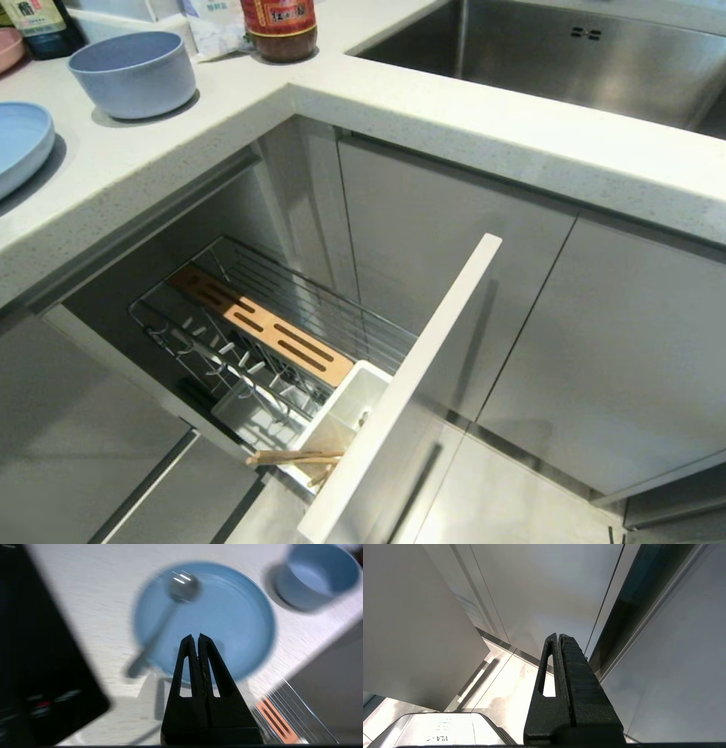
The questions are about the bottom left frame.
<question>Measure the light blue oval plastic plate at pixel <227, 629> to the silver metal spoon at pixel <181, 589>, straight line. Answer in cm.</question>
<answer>9 centimetres.</answer>
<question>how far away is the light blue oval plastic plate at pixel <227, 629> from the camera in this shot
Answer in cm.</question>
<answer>26 centimetres.</answer>
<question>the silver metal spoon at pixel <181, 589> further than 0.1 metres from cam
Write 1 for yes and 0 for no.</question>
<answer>1</answer>
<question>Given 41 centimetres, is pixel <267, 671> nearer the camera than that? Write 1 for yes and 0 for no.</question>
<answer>1</answer>
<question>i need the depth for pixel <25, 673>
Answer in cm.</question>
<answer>22 centimetres.</answer>
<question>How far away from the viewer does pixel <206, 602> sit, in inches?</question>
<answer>11 inches.</answer>
